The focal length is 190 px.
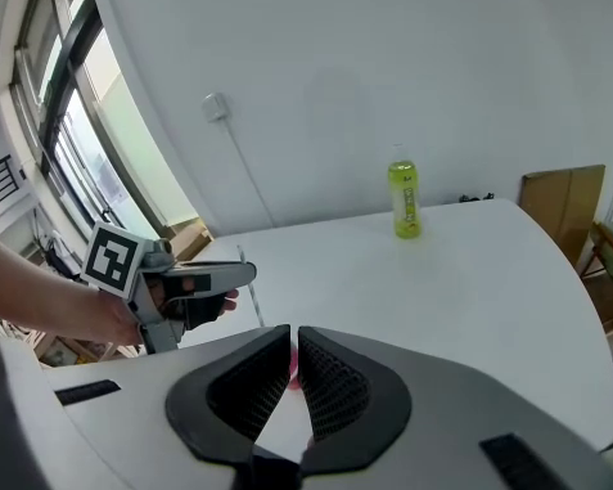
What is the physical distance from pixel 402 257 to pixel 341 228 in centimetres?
22.1

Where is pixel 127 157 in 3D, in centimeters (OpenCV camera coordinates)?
(-134.3, -63.7, 104.3)

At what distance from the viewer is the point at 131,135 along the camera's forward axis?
919 mm

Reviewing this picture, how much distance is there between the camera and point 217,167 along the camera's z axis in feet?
2.242

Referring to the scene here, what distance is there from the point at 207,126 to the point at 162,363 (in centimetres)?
76.4

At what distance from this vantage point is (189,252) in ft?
2.621

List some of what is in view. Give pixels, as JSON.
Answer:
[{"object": "pink cup", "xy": [294, 382]}]

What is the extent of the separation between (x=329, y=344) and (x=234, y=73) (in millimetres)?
726

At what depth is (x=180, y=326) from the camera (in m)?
0.192

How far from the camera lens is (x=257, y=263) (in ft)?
1.951

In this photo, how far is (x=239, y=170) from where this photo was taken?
2.221 feet

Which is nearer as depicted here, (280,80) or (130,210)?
(280,80)

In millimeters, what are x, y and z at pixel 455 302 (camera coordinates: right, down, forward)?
(261, 105, 292)

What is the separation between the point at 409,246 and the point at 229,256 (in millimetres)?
584

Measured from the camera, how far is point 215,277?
0.195 m

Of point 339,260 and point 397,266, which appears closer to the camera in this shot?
point 397,266

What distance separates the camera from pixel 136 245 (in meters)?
0.145

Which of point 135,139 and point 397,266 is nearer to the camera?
point 397,266
